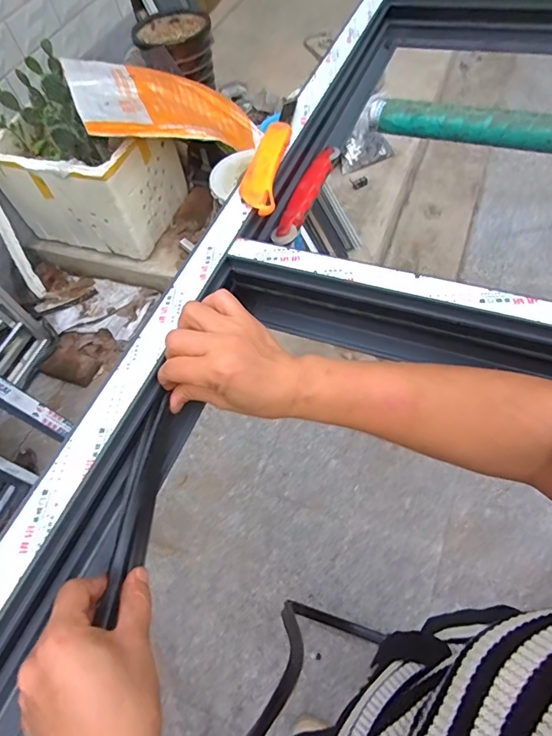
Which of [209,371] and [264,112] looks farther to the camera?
[264,112]

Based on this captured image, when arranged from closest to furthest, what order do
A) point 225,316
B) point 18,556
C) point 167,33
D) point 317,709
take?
point 18,556, point 225,316, point 317,709, point 167,33

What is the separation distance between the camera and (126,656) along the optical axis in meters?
0.29

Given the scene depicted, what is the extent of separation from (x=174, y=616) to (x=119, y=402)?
1.19 m

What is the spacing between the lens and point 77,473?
0.35 meters

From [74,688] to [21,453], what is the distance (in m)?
1.58

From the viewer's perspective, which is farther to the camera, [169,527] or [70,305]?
[70,305]

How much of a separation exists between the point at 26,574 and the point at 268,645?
111.8cm

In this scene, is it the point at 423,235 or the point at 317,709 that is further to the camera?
the point at 423,235

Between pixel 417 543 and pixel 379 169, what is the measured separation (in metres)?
1.56

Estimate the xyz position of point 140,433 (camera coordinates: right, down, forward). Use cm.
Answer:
(-11.5, 5.6, 38.8)

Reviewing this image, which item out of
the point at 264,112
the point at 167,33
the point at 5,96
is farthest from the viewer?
the point at 264,112

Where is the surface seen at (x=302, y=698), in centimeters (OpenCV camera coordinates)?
(6.8, 85.5, 118.2)

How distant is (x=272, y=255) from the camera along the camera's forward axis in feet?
1.49

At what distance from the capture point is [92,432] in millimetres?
368

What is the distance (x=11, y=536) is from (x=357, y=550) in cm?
118.1

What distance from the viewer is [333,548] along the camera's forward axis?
1.36m

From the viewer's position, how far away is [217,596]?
4.376 feet

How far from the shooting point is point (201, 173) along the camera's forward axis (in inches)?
79.07

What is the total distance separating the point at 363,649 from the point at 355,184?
171.4 cm

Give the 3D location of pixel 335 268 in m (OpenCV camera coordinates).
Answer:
(0.056, -0.094, 0.431)

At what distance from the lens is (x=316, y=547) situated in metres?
1.37

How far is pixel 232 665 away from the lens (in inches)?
48.61
